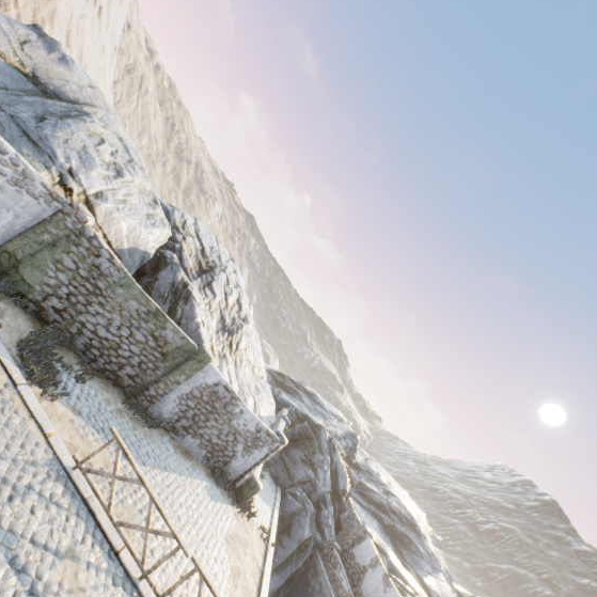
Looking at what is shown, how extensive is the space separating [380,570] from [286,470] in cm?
797

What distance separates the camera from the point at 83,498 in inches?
312

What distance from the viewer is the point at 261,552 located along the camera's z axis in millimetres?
14091

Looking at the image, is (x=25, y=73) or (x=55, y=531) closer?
(x=55, y=531)

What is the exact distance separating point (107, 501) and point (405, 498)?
34339mm

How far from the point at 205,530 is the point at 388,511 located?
2492cm

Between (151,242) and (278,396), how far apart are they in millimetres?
18733

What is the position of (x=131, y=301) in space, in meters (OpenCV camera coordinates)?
(-5.72, 0.12, 12.02)

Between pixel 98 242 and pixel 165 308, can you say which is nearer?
pixel 98 242

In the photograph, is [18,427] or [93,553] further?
[18,427]

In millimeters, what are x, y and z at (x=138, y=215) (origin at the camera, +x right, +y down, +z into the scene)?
(-6607, -3432, 14450)

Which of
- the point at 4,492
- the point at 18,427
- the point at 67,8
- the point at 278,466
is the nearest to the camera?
the point at 4,492

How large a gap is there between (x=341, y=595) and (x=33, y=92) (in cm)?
2681

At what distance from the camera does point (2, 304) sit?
33.2 feet

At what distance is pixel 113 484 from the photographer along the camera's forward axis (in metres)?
8.13

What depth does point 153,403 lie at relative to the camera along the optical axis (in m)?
13.2

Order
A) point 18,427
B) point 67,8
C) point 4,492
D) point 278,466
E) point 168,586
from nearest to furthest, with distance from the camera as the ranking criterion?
point 4,492, point 18,427, point 168,586, point 278,466, point 67,8

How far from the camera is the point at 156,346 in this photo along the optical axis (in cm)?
1273

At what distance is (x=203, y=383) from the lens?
1379cm

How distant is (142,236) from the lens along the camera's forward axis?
14650 millimetres

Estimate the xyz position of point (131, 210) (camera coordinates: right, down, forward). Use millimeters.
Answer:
(-6704, -3521, 14111)

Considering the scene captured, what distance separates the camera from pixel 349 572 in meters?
20.0

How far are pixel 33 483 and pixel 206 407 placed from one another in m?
7.22
